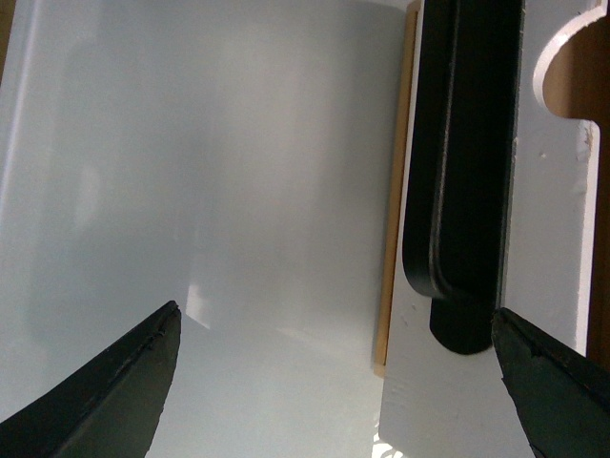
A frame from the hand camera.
true distance the surface at (280, 380) to the surface at (225, 439)	55 mm
which farther the surface at (225, 439) or the surface at (576, 396)	the surface at (225, 439)
the surface at (51, 350) observed depth	209 mm
